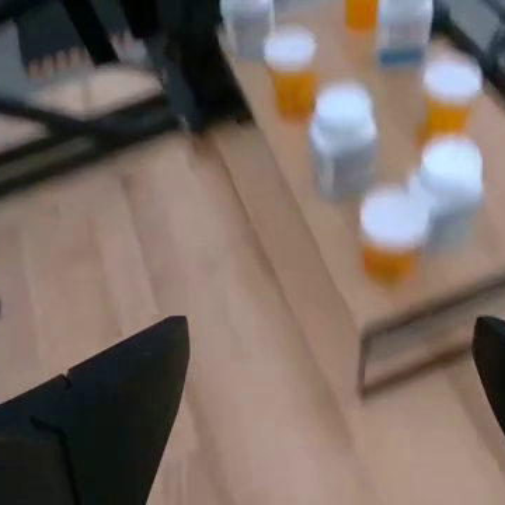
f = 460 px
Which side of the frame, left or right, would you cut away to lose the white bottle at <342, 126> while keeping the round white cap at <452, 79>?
left
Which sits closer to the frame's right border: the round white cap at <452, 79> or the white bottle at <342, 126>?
the round white cap
